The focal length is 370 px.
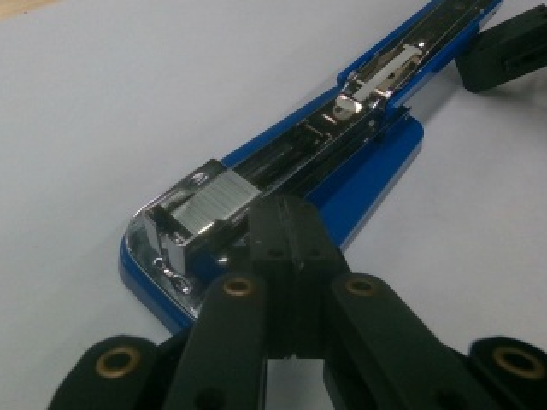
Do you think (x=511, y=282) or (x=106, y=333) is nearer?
(x=106, y=333)

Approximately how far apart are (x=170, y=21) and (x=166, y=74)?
55 mm

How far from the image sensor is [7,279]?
0.114 m

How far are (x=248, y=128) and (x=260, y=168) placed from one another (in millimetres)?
63

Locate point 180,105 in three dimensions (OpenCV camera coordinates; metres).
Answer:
(-0.045, -0.048, 0.176)

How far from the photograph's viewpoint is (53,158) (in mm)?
147

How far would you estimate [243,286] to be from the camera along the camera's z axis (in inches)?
2.76

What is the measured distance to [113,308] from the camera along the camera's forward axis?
11.3cm

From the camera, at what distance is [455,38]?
17.2 cm

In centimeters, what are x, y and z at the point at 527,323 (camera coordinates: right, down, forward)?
(8.3, 3.9, 12.8)

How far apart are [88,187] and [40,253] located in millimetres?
32

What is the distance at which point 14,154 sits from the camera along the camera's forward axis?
146mm

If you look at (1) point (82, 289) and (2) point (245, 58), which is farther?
(2) point (245, 58)

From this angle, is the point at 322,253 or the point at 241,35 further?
the point at 241,35

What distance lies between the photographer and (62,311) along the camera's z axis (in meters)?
0.110

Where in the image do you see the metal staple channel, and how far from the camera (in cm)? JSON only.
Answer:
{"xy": [282, 158], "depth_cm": 11.7}

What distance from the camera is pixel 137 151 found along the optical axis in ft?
0.507

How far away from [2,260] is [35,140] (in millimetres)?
59
